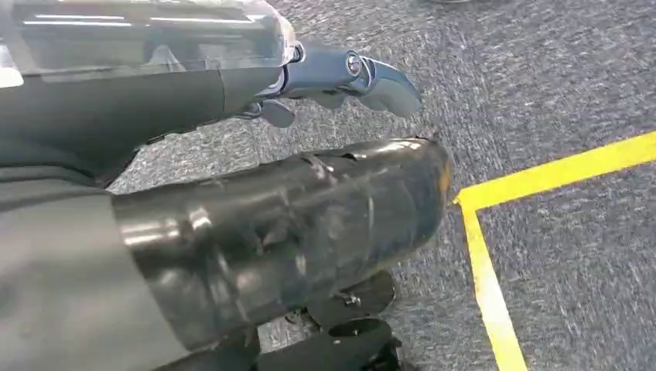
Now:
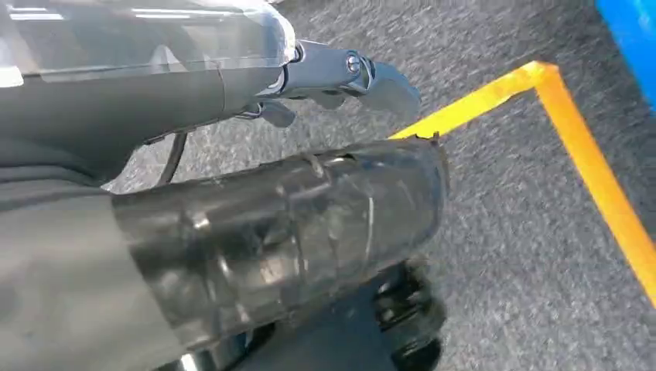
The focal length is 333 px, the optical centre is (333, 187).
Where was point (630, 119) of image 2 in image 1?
out of view
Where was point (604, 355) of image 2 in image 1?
out of view
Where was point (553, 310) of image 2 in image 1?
out of view
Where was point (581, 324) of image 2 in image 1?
out of view
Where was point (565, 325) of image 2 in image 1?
out of view
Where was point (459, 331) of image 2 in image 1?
out of view
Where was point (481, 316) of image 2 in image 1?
out of view
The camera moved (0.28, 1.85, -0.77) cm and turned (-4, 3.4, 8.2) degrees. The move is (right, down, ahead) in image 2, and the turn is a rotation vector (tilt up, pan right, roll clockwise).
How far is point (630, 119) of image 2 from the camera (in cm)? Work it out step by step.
In image 1: out of view, so can't triangulate
Depth ≈ 22.3 cm
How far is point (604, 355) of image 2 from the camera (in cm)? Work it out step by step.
In image 1: out of view, so can't triangulate
Depth ≈ 24.5 cm
